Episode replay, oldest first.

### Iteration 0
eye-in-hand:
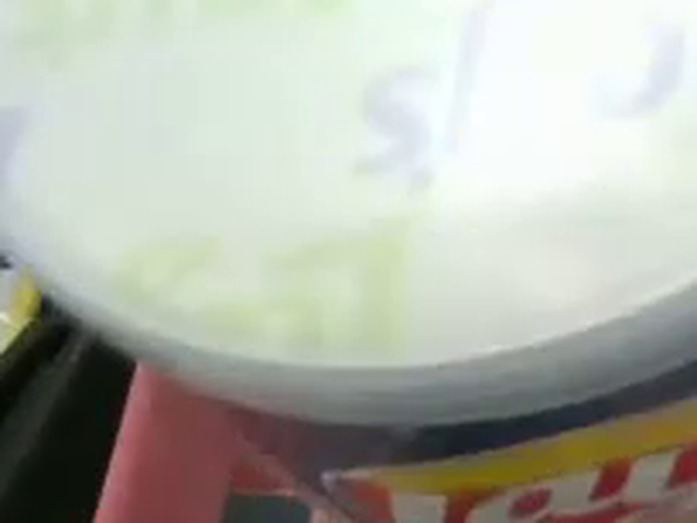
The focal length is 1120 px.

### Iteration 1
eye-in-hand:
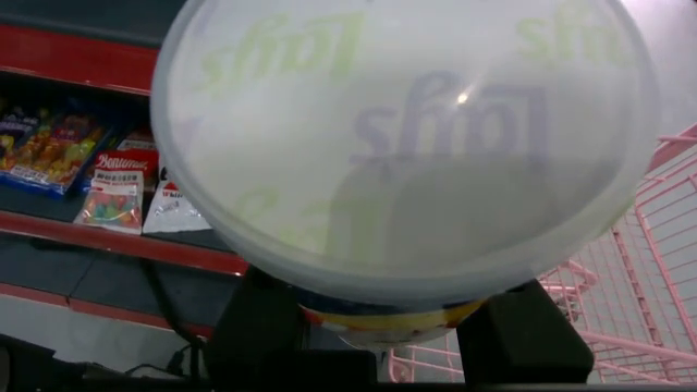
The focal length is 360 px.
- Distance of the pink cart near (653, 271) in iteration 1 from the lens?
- Somewhere near 24.5 inches.

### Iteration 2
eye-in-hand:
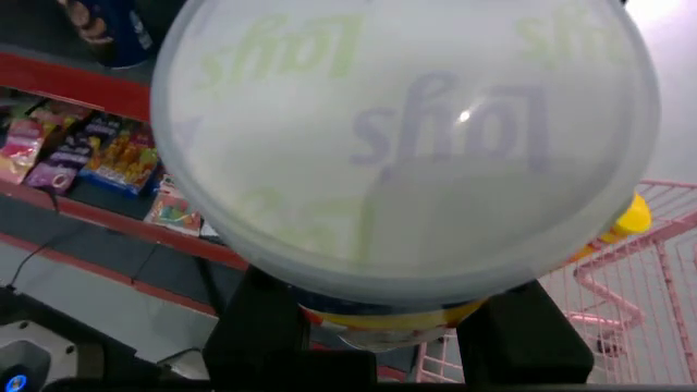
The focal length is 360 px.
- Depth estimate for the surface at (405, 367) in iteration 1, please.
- It's roughly 36.8 inches from the lens.
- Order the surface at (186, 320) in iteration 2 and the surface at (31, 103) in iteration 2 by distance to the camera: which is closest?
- That would be the surface at (31, 103) in iteration 2.
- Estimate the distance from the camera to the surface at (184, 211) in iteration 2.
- Close to 29.5 inches.
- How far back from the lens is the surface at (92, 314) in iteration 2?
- Looks like 45.0 inches.
